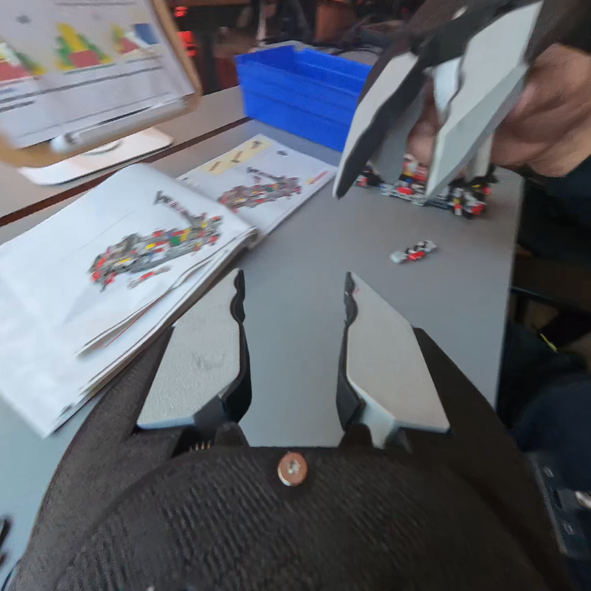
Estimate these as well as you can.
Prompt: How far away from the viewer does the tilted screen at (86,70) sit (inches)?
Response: The depth is 12.6 in.

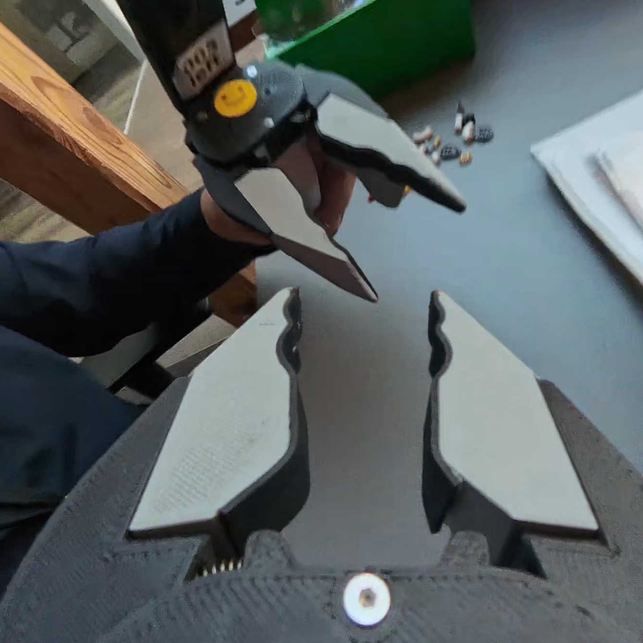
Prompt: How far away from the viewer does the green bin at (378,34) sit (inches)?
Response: The depth is 16.4 in.

